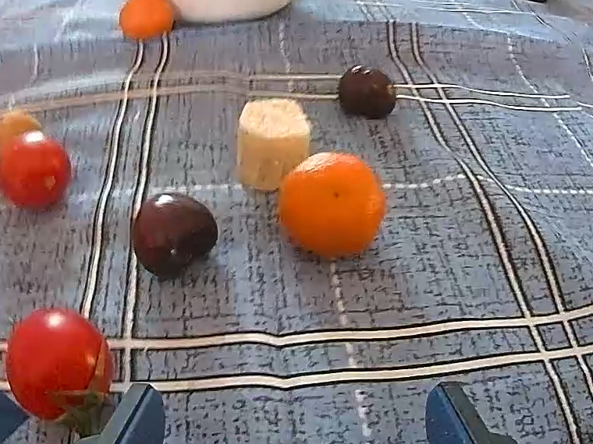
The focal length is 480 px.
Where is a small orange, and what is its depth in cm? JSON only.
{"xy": [147, 15], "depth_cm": 25.9}
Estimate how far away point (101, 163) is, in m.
0.208
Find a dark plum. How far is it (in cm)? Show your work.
Location: (172, 234)
Opposite edges: (136, 258), (204, 205)
Apparent size = √((204 - 136)² + (258 - 205)²) = 86 px
Actual size ≈ 3.1 cm
Distance = focal length × actual size / apparent size = 480 × 3.1 / 86 = 17.3 cm
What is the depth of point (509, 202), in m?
0.204
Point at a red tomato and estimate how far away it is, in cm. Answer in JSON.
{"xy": [57, 362], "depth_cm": 12.4}
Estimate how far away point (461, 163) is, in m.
0.219
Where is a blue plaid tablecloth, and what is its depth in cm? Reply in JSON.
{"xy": [474, 191], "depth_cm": 20.7}
